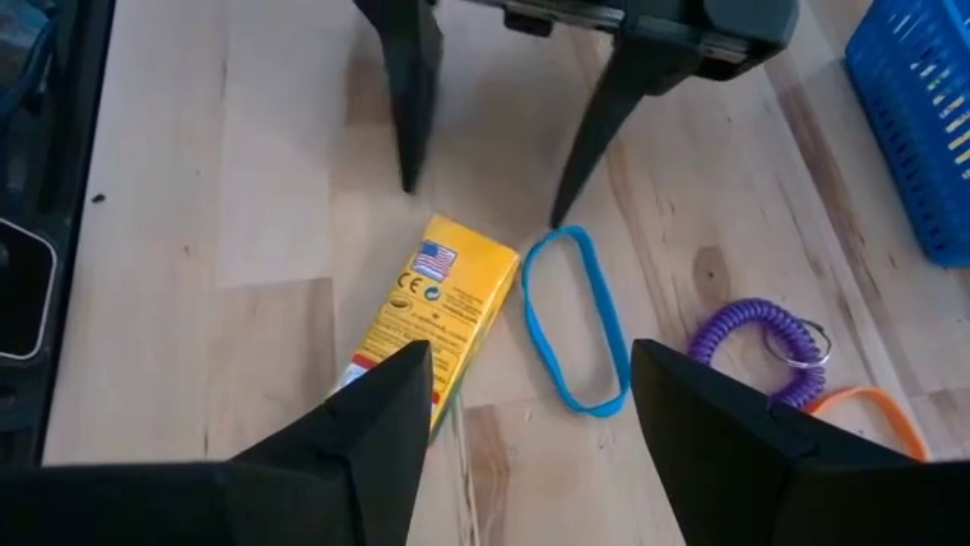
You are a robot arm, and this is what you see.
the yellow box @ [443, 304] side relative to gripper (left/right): left
